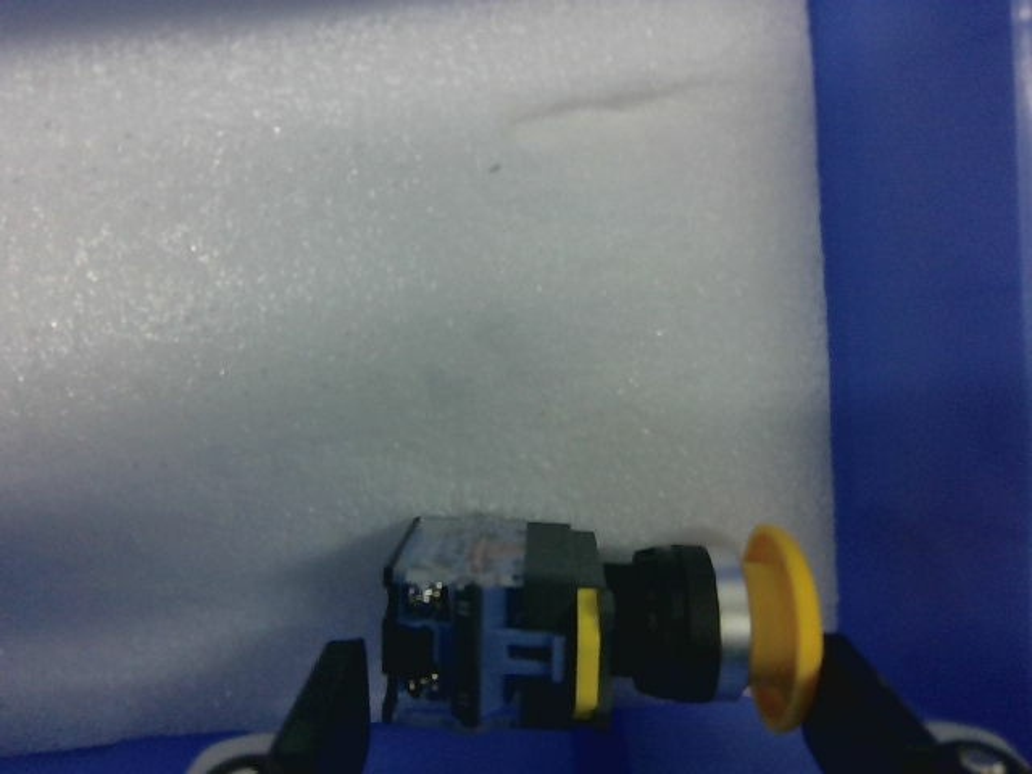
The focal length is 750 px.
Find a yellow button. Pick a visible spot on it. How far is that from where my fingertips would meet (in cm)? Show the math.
Where the fingertips would meet: pixel (578, 657), depth ≈ 16.0 cm
Yellow button: pixel (587, 634), depth ≈ 12.7 cm
Ahead = object depth − fingertip depth = 12.7 − 16.0 = -3.3 cm
Right of the fingertips ≈ -0.1 cm
Down from the fingertips ≈ -1.6 cm
Distance = √(ahead² + right² + down²) = √((-3.3)² + (-0.1)² + (-1.6)²) = 3.7 cm
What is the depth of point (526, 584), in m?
0.13
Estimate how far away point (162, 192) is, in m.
0.16
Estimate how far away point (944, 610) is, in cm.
14.5
